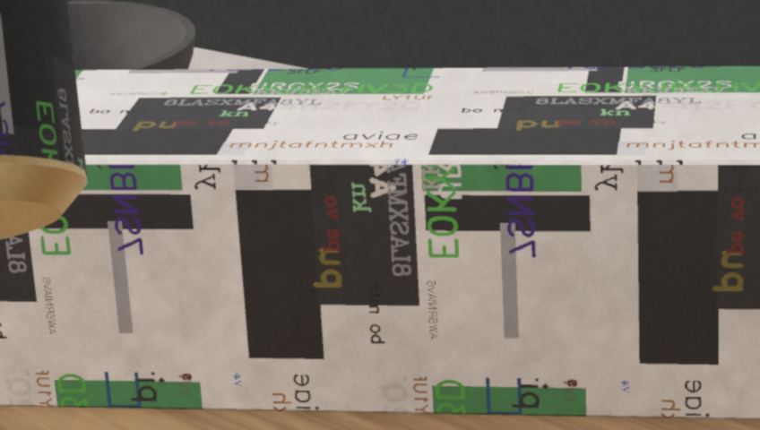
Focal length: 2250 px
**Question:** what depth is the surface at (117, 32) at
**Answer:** Approximately 73.8 cm.

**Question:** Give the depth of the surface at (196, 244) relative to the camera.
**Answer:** Approximately 51.3 cm.

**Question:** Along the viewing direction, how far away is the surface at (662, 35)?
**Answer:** Approximately 284.9 cm.

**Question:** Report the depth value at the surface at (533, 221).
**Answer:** Approximately 49.9 cm.

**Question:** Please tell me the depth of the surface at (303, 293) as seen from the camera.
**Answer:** Approximately 51.4 cm.

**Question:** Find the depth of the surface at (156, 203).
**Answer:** Approximately 51.1 cm.

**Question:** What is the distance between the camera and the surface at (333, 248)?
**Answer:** Approximately 50.9 cm.

